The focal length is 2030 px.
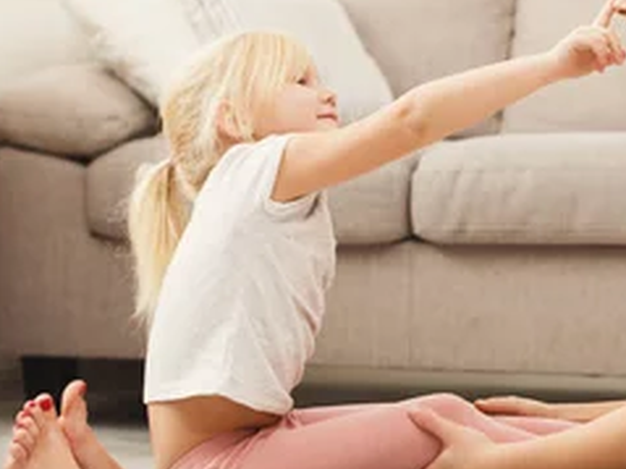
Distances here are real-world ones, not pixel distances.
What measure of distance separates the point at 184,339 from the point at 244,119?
9.9 inches

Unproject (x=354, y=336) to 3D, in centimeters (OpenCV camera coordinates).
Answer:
(7, 17, 342)

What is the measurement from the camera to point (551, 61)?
1.96 meters

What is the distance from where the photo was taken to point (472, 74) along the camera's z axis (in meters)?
2.03

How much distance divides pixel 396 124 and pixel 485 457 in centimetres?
34

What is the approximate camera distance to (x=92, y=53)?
378cm

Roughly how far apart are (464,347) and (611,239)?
0.32 meters

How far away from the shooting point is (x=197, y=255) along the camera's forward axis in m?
2.13

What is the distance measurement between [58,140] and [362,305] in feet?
2.06

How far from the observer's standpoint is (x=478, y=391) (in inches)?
159

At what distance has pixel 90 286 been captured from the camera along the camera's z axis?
3.61 metres

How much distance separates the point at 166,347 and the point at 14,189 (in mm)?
1606

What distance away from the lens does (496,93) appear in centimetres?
200

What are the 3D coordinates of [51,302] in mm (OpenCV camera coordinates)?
(-462, 120, 3648)

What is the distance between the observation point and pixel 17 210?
3.68 m

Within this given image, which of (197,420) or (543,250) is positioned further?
(543,250)

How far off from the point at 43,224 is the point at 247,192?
5.21 ft

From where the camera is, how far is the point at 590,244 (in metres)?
3.25

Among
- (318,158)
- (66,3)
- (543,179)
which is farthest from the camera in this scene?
(66,3)

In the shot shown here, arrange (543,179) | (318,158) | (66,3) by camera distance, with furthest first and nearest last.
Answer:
(66,3) → (543,179) → (318,158)

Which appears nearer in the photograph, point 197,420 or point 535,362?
point 197,420

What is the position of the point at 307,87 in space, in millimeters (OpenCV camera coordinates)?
(-6, -161, 2240)
